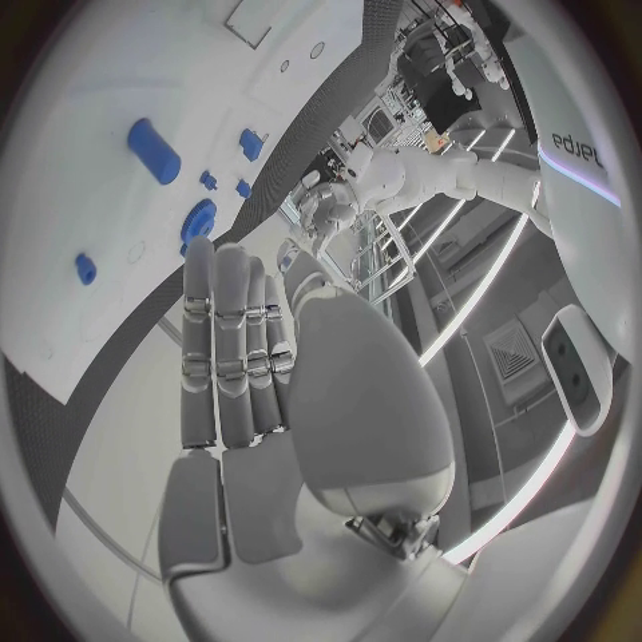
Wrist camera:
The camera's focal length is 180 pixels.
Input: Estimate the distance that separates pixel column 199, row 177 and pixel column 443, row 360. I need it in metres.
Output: 3.13
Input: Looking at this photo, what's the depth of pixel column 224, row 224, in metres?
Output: 0.33
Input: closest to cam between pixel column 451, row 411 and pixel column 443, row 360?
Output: pixel column 451, row 411
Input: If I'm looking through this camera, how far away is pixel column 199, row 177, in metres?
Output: 0.16
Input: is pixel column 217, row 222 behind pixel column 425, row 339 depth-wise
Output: Nope
